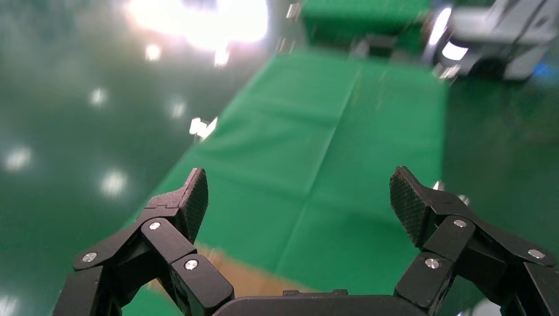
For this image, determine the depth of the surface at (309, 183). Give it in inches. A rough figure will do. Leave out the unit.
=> 24
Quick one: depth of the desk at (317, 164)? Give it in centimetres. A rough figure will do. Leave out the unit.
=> 65
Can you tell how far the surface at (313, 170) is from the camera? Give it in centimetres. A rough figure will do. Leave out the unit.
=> 64
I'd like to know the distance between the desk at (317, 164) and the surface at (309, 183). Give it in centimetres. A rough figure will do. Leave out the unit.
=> 5
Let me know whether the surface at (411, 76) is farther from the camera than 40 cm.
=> yes
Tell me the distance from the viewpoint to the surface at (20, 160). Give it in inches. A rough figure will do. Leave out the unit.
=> 26
